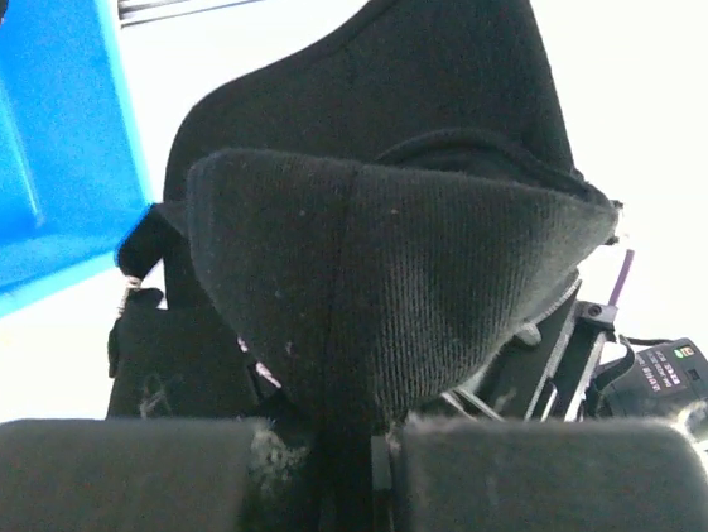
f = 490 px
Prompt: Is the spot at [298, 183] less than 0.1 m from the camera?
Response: yes

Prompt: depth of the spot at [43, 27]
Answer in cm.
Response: 48.2 cm

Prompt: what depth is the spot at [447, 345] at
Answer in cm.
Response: 7.8 cm

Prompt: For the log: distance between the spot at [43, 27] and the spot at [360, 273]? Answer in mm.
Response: 559 mm

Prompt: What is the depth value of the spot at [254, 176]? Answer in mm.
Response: 77 mm

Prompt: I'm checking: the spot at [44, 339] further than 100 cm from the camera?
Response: no

